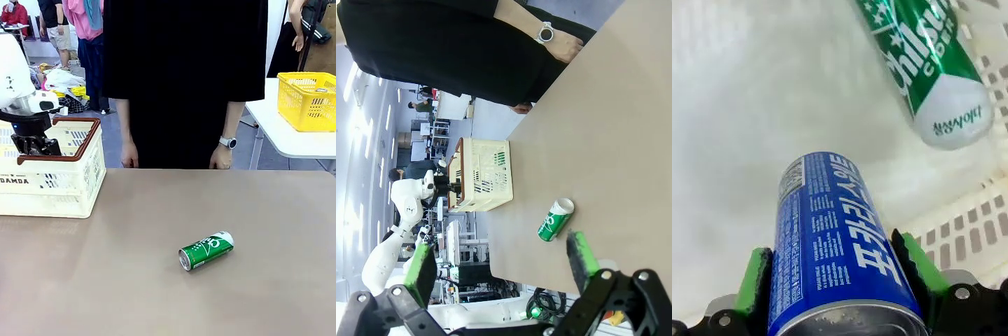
### From this vantage point, how far off is the blue Pocari Sweat can at [826, 228]? [cm] Digits only.
12.8

### How much distance separates the camera from the green can at [919, 32]? [cm] Digits only.
19.3

### Estimate depth: the point at [968, 24]. [cm] Digits only.
20.2

### Quick one: depth of the point at [915, 108]? [cm] Digits only.
22.0

### Relative to the camera, is the point at [987, 85] farther off than the point at [693, 174]?
No.

### what is distance of the point at [744, 57] to the camera
[cm] Digits only.
23.5

### What depth would a depth sensor at the camera report for the point at [840, 321]? [cm] Digits only.
9.5

